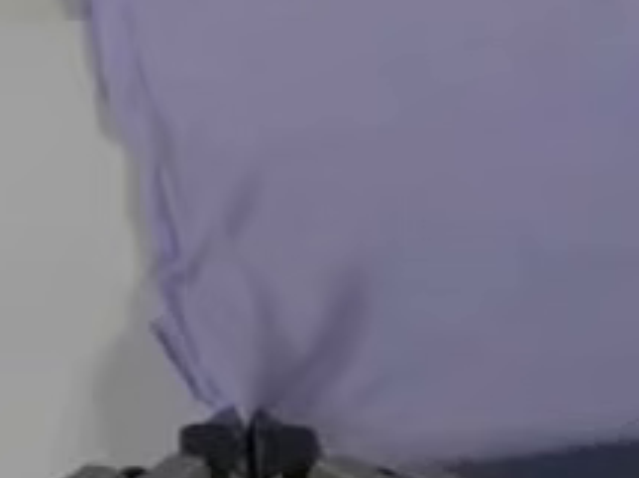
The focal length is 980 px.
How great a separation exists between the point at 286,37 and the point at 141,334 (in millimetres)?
203

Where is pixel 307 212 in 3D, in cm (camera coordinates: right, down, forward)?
(-0.6, -1.0, 37.6)

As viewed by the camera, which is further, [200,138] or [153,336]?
[200,138]

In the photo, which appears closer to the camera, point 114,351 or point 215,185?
point 114,351

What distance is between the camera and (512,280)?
1.123 feet

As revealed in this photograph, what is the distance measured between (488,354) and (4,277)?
0.180 m

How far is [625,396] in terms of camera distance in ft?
0.997

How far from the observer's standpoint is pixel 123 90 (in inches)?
17.76

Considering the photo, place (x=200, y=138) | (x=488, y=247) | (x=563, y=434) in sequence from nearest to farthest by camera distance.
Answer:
(x=563, y=434), (x=488, y=247), (x=200, y=138)

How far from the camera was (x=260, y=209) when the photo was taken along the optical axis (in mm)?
379

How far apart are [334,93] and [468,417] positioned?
0.188m

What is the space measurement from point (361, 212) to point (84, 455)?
0.140 metres

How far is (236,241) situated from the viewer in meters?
0.364

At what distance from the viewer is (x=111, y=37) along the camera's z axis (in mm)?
492

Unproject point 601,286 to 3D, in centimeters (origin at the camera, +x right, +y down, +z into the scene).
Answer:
(9.1, 1.5, 33.9)

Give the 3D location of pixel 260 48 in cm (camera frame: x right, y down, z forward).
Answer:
(-3.0, -9.2, 47.4)

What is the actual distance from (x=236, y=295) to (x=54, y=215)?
10.0 centimetres

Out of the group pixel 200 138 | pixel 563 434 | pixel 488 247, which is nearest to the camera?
pixel 563 434

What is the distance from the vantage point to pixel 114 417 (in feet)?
1.008

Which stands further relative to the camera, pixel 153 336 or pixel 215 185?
pixel 215 185

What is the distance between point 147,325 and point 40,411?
0.049 metres

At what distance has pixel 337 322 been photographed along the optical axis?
32.9cm

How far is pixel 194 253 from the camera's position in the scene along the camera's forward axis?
0.360 metres
